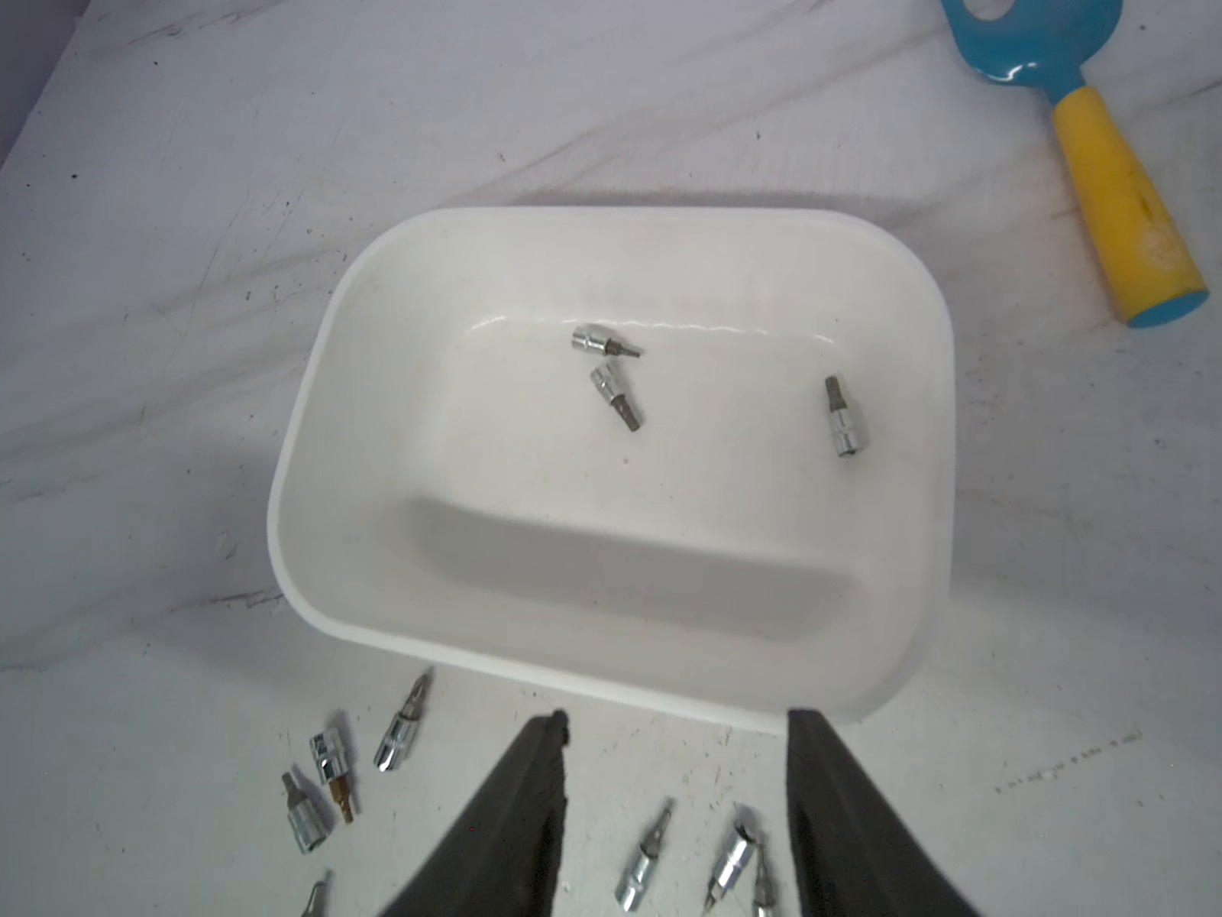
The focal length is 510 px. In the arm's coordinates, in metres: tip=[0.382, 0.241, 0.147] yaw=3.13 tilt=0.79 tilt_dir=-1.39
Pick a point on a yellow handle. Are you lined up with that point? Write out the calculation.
Yellow handle: pixel (1154, 278)
Going straight down, the gripper lands at: (712, 698)
Gap right in the image ≈ 0.171 m
Gap up in the image ≈ 0.140 m
Image right, in the arm's axes = (cos(yaw), sin(yaw)) = (cos(3.13), sin(3.13)) = (-1.000, 0.012)
Image up, in the arm's axes = (-sin(yaw), cos(yaw)) = (-0.012, -1.000)
Move = gap right × image right + gap up × image up = 0.171 × (-1.000, 0.012) + 0.140 × (-0.012, -1.000) = (-0.173, -0.138) m
Goal = tip + move = (0.382, 0.241) + (-0.173, -0.138) = (0.209, 0.103) m
Length of the move = √((-0.173)² + (-0.138)²) = 0.221 m
Lined up (within 0.02 m)? 0.221 ≥ 0.02, so no
